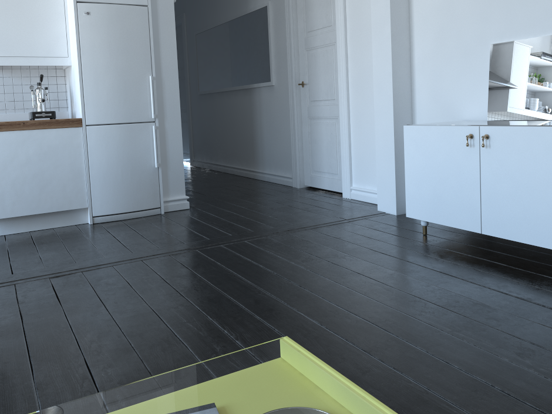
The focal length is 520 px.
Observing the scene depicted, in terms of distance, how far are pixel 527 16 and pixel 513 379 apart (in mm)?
2334

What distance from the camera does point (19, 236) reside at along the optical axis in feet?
13.2

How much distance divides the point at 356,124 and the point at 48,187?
267 cm

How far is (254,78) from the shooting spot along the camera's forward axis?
20.4 ft

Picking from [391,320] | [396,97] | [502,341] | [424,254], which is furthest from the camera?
[396,97]

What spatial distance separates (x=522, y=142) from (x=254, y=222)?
2.09 meters

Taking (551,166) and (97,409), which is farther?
(97,409)

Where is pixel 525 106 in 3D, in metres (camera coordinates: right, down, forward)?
(1.55, -0.62, 3.14)

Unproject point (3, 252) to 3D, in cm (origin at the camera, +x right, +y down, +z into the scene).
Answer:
(-183, 30, 356)

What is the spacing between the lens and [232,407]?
892 centimetres

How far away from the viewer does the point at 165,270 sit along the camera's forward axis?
118 inches

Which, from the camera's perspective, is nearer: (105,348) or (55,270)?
(105,348)

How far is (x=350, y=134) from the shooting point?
476 cm

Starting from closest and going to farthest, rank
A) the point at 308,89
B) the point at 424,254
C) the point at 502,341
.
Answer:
the point at 502,341, the point at 424,254, the point at 308,89

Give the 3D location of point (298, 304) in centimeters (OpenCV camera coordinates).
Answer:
(10, 43, 239)

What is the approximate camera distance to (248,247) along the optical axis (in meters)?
3.38

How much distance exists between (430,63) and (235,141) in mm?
3606

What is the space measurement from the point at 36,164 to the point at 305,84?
2.74 metres

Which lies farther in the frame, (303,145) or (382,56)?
(303,145)

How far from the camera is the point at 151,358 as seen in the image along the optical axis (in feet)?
6.42

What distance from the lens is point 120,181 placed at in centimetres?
436

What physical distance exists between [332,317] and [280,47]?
13.4ft

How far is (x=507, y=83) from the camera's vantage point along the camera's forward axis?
10.6 feet
